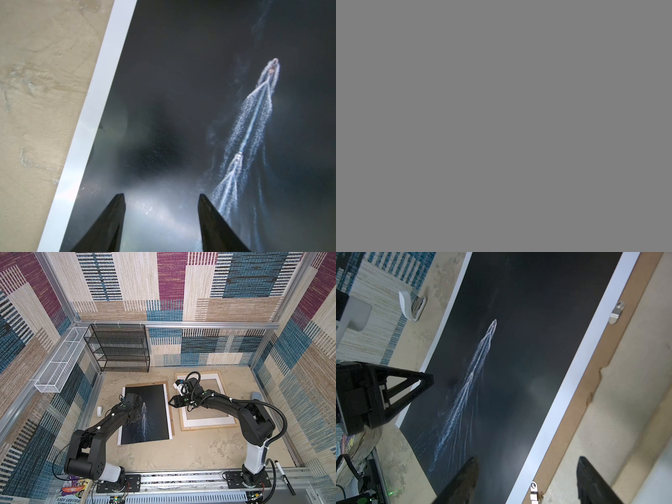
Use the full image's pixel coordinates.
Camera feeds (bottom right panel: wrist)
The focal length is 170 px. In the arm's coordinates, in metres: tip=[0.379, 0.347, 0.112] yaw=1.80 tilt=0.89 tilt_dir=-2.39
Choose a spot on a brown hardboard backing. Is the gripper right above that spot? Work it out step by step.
Brown hardboard backing: at (627, 299)
Going straight down, the gripper lands at: (573, 448)
Offset right in the image ≈ 0.067 m
Offset up in the image ≈ 0.130 m
Image right, in the arm's axes = (cos(yaw), sin(yaw)) = (cos(1.80), sin(1.80)) = (-0.227, 0.974)
Image up, in the arm's axes = (-sin(yaw), cos(yaw)) = (-0.974, -0.227)
Move = offset right * image right + offset up * image up = 0.067 * (-0.227, 0.974) + 0.130 * (-0.974, -0.227) = (-0.142, 0.036) m
Target = tip + move = (0.379, 0.347) + (-0.142, 0.036) = (0.237, 0.383) m
Distance to move = sqrt((-0.142)^2 + 0.036^2) = 0.146 m
Lined up (within 0.02 m)? 0.146 >= 0.02, so no
